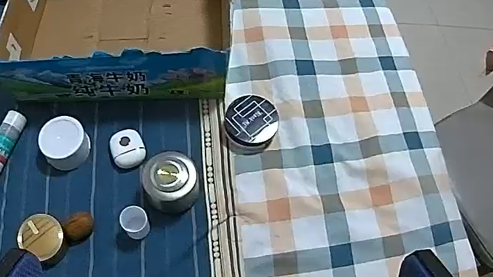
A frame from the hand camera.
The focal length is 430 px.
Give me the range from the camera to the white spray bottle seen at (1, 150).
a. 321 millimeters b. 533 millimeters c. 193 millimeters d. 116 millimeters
b
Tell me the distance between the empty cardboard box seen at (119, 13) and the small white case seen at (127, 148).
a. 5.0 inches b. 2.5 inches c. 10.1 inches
c
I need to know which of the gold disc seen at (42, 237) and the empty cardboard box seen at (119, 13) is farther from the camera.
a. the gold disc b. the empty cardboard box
b
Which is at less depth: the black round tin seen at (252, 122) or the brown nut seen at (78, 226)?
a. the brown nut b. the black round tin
a
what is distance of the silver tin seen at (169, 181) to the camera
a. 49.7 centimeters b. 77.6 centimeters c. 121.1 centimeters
a
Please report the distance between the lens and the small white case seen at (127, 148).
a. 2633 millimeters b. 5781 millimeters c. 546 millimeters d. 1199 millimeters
c
